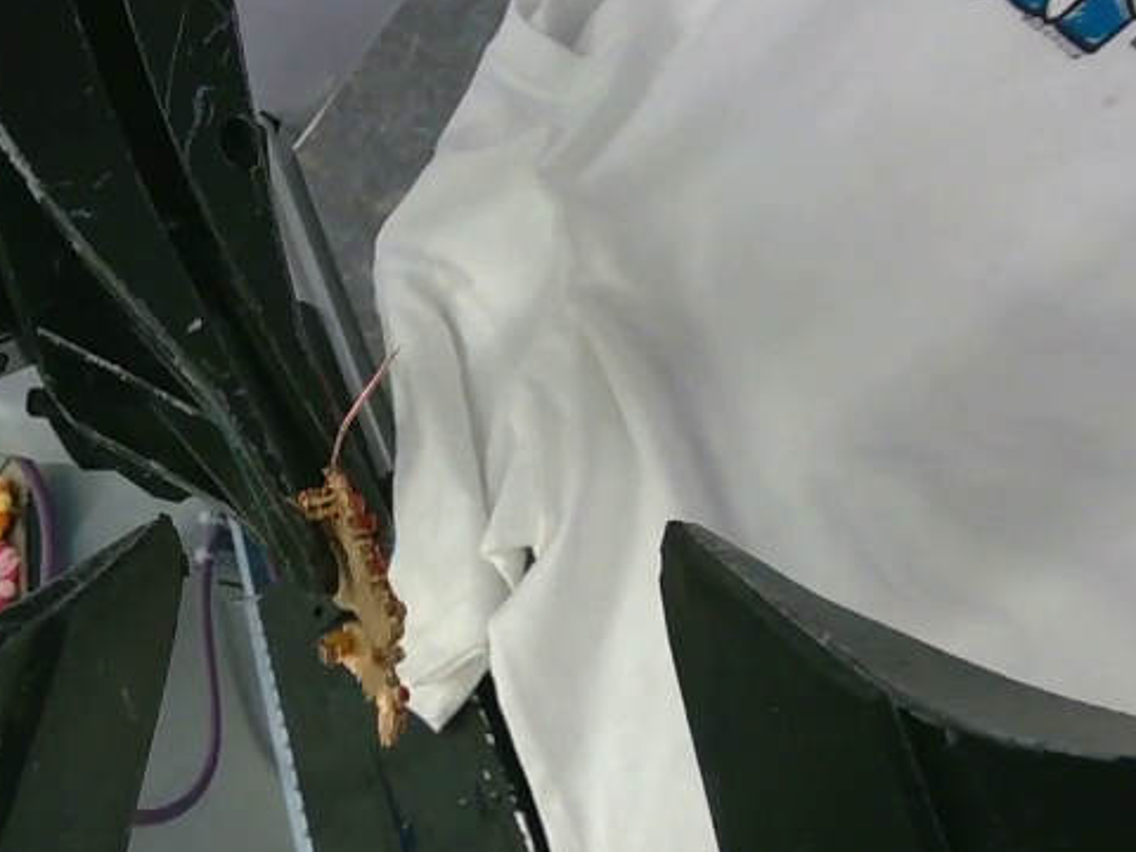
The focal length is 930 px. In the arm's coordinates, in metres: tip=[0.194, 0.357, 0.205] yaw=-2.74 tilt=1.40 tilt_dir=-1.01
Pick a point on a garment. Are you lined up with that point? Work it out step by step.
Garment: at (786, 247)
Where the gripper would land if it went straight down: (870, 692)
Offset right in the image ≈ 0.007 m (measured in the arm's xy plane; from this camera angle, the point appears left of the landing spot)
Offset up in the image ≈ 0.155 m
Image right, in the arm's axes = (cos(yaw), sin(yaw)) = (cos(-2.74), sin(-2.74)) = (-0.920, -0.391)
Image up, in the arm's axes = (-sin(yaw), cos(yaw)) = (0.391, -0.920)
Move = offset right × image right + offset up × image up = 0.007 × (-0.920, -0.391) + 0.155 × (0.391, -0.920) = (0.054, -0.145) m
New position = tip + move = (0.194, 0.357) + (0.054, -0.145) = (0.248, 0.212) m
Distance to move = √(0.054² + (-0.145)²) = 0.155 m
Lined up (within 0.02 m)? 0.155 ≥ 0.02, so no
